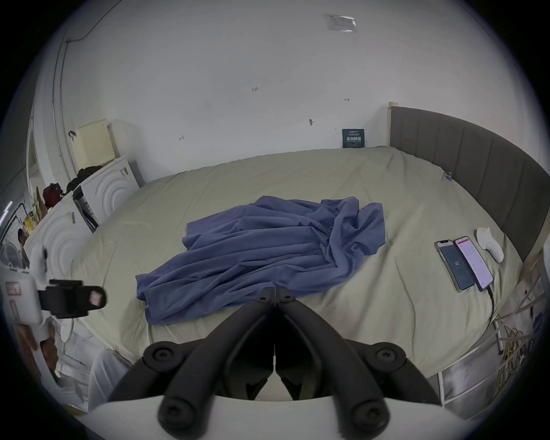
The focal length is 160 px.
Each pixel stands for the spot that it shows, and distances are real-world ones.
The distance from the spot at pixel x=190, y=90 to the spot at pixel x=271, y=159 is 85.6 cm.
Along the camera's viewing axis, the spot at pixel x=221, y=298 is 26.1 cm out.
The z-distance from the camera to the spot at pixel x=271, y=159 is 92.5 cm.
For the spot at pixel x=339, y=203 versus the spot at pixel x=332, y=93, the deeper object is the spot at pixel x=332, y=93.
